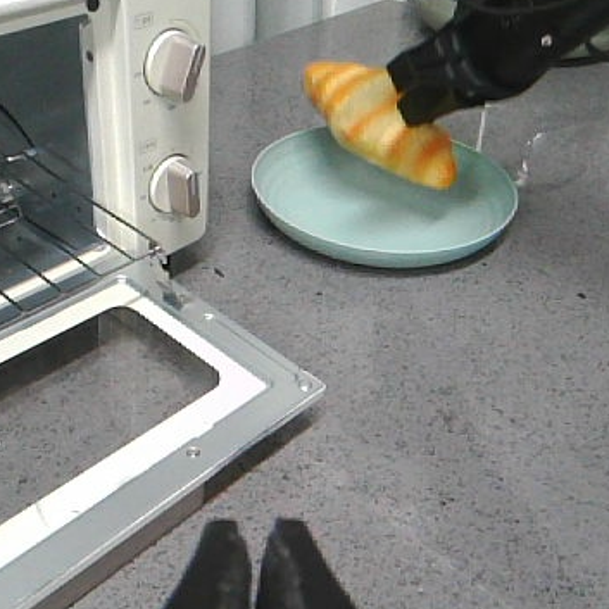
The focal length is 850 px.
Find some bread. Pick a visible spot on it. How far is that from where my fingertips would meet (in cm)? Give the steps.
Where the fingertips would meet: at (255, 581), depth ≈ 11.6 cm
Bread: at (354, 97), depth ≈ 59.8 cm
Forward = object depth - fingertip depth = 59.8 - 11.6 = 48.2 cm
Right of the fingertips ≈ 6.8 cm
Down from the fingertips ≈ -20.3 cm
Distance = sqrt(forward^2 + right^2 + down^2) = sqrt(48.2^2 + 6.8^2 + (-20.3)^2) = 52.7 cm
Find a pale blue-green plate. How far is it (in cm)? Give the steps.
Pixel: (351, 211)
Edge pixels: (252, 185), (511, 215)
Apparent span = sqrt((511 - 252)^2 + (215 - 185)^2) = 261 px
Real span ≈ 19.2 cm
Depth = focal length * real span / apparent span = 850 * 19.2 / 261 = 62.5 cm
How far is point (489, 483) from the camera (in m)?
0.440
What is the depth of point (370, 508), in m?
0.423
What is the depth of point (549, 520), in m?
0.423
